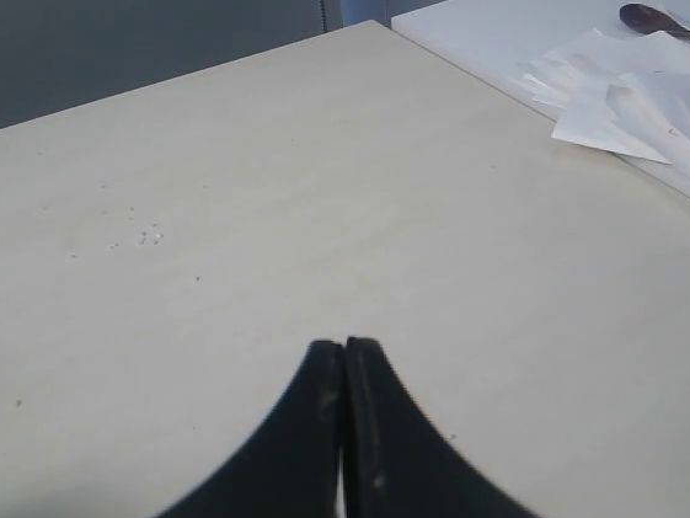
[INFO] point (285, 448)-point (196, 322) closer to camera: point (285, 448)
[INFO] point (421, 25) to point (285, 448) dist: 651 millimeters
[INFO] point (421, 25) vs point (636, 63) closest: point (636, 63)
[INFO] deeper of point (571, 44) and point (439, 428): point (571, 44)
[INFO] range to point (134, 48): 840 millimeters
